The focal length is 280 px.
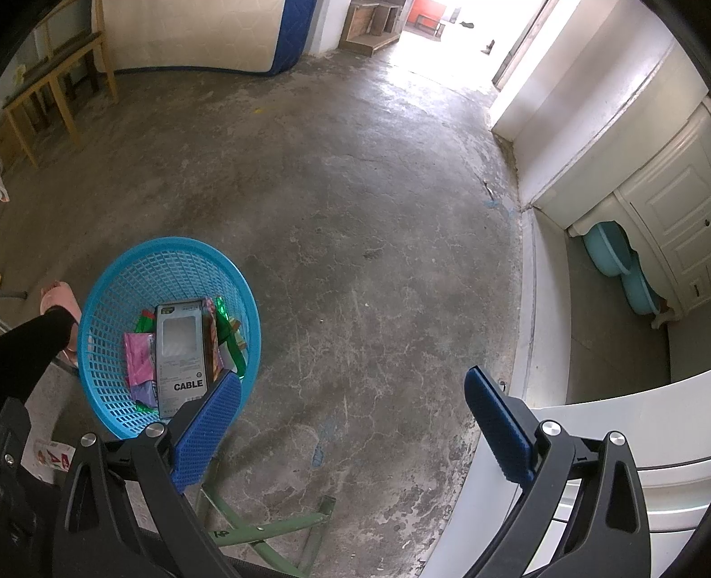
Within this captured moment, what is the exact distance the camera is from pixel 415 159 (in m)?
0.770

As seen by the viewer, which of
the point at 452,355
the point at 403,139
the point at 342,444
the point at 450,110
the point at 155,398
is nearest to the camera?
the point at 155,398

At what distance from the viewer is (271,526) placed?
1.106ft

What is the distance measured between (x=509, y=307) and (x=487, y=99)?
1.407 meters

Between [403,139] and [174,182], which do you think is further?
[403,139]

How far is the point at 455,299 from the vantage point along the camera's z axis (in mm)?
602

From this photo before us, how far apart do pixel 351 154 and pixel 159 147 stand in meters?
0.586

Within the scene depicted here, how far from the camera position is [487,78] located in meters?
1.521

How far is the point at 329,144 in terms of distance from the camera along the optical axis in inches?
28.08

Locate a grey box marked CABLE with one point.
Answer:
[181,349]

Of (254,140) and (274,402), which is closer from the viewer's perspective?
(274,402)

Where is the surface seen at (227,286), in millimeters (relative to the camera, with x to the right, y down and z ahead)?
(-157, -4, 317)

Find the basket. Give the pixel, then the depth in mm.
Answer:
(124, 285), 278 mm

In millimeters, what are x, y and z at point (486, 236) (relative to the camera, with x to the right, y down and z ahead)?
(369, -150, 709)

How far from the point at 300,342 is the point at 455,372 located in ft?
1.051

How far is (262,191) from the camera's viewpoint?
599mm

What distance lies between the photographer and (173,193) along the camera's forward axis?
548mm

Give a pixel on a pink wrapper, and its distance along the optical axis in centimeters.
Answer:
[139,362], 29.2 centimeters

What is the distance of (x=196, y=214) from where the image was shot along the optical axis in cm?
54.0

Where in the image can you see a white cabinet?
(676,433)

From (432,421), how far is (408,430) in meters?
0.053
